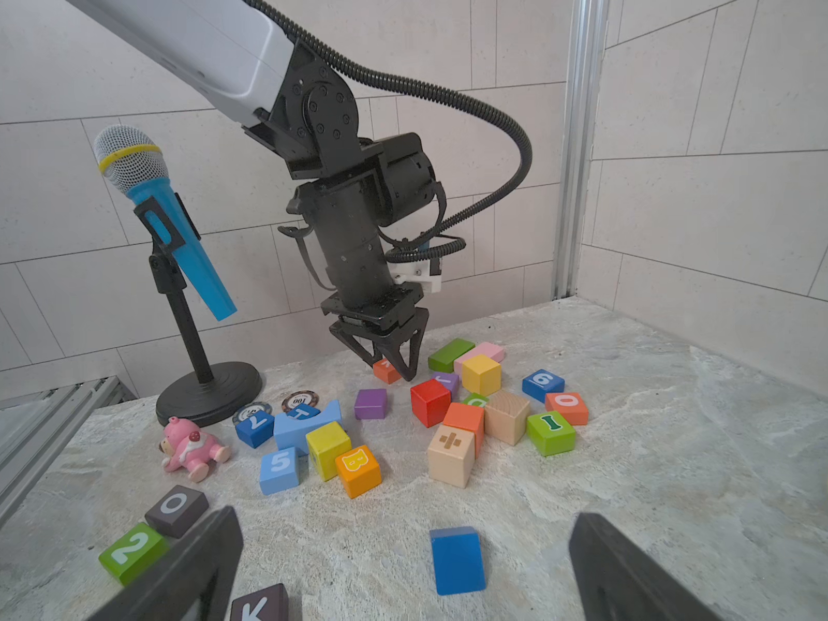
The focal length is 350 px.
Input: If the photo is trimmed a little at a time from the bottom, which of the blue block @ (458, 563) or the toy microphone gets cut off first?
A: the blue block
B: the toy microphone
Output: A
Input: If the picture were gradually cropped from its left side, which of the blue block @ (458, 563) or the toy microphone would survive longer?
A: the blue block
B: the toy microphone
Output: A
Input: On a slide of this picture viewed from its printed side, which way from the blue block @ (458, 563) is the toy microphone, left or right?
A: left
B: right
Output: A
